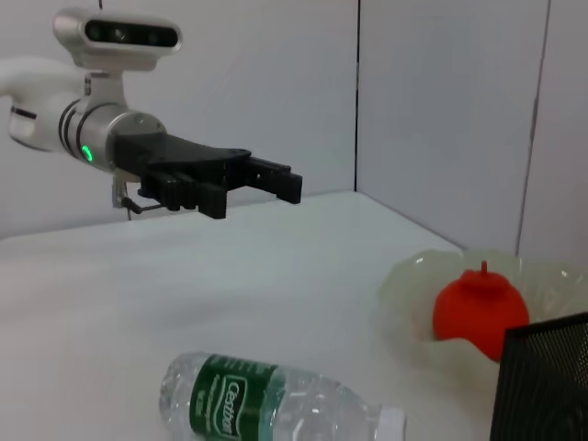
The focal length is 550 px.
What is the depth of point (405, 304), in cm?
56.1
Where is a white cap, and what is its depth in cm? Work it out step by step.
Location: (389, 423)
Edge pixels: (378, 424), (405, 424)
Apparent size = 405 - 378 = 27 px
True size ≈ 1.8 cm
Depth = focal length * true size / apparent size = 550 * 1.8 / 27 = 36.7 cm
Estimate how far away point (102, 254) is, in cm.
77.0
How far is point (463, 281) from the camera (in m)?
0.53
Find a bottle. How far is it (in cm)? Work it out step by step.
Location: (217, 397)
Edge pixels: (160, 396), (357, 396)
Apparent size = 357 - 160 = 197 px
True size ≈ 14.5 cm
Depth = focal length * true size / apparent size = 550 * 14.5 / 197 = 40.5 cm
